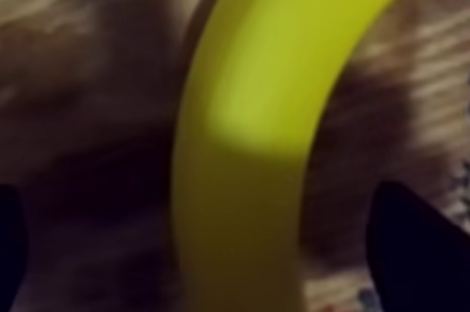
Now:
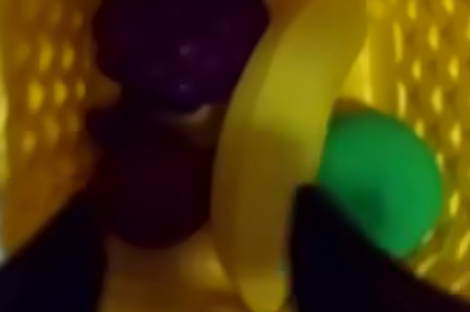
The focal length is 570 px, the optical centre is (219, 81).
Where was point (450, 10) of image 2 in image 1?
out of view
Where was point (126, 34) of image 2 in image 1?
out of view
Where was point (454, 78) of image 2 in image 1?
out of view
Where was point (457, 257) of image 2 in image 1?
out of view
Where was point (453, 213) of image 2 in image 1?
out of view
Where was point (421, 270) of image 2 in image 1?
out of view
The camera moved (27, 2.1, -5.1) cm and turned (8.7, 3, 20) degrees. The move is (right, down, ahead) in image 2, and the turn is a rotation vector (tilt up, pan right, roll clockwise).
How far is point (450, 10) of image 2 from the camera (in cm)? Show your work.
Same point in image 1: out of view, so can't triangulate
Depth by eye: about 21.7 cm
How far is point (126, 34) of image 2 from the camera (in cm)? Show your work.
Same point in image 1: out of view, so can't triangulate
Depth by eye: about 19.6 cm
